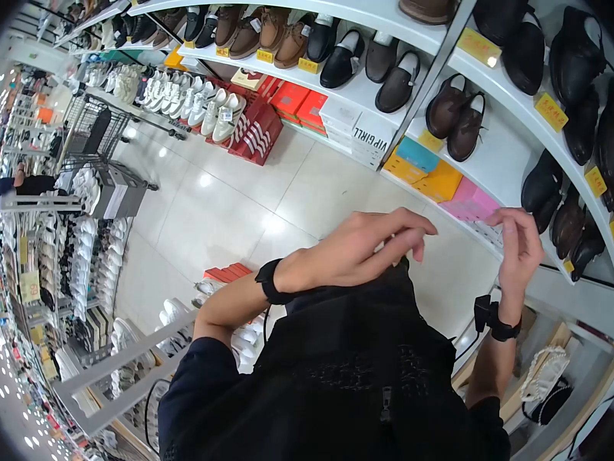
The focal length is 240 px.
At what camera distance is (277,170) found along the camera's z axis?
5.059 ft

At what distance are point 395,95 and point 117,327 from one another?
54.89 inches

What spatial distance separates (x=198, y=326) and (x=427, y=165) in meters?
0.96

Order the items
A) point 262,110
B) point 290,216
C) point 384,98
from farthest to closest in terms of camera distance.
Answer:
point 290,216, point 262,110, point 384,98

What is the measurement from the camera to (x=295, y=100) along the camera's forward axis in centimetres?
117.3

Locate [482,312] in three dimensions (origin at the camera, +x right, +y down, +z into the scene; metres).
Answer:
(0.300, 0.139, 0.303)

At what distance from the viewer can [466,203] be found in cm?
98.0

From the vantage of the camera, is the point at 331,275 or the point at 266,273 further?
the point at 266,273

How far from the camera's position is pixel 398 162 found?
1063mm

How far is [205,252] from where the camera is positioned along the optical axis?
1.71 meters

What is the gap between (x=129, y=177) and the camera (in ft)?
5.18

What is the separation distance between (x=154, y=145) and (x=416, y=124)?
6.774 feet

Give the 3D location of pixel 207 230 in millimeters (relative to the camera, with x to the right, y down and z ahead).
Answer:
(-754, 4, 1683)

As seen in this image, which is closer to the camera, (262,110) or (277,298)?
(277,298)

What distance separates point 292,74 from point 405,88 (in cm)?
38.5

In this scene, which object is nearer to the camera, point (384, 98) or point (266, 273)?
point (266, 273)

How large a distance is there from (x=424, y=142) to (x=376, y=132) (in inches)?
13.12

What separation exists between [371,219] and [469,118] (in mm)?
617

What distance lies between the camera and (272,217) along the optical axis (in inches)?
60.68

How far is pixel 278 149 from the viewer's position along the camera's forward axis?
5.057 feet

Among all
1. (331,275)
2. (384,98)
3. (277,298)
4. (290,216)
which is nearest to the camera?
(331,275)

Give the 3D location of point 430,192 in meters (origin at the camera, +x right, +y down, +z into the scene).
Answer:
(0.714, -0.218, 1.222)

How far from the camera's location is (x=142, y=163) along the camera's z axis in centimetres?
178.6
